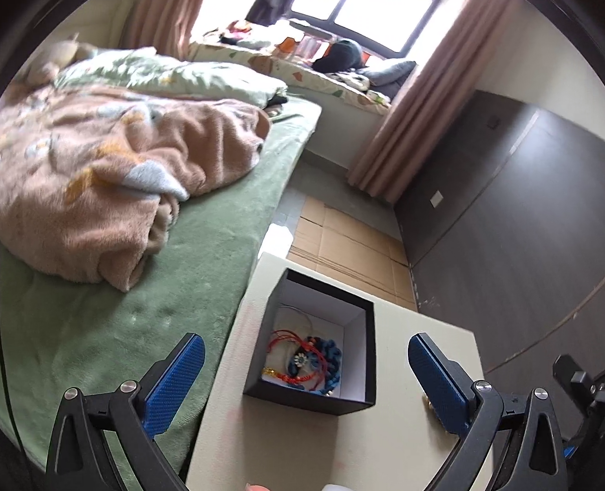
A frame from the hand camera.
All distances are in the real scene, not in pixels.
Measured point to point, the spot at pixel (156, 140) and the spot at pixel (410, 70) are 1856 millimeters apart.
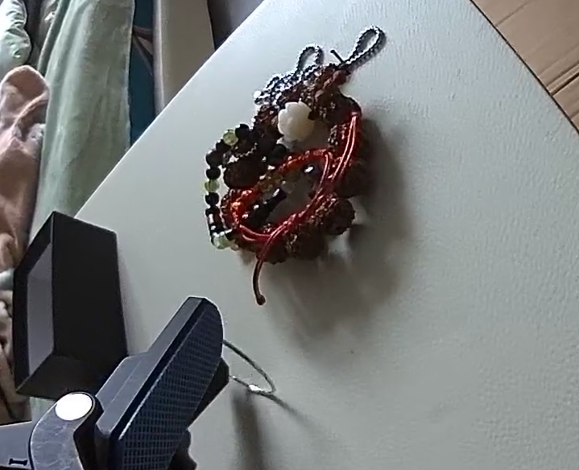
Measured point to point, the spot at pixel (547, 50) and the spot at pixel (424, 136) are 551 millimeters apart.
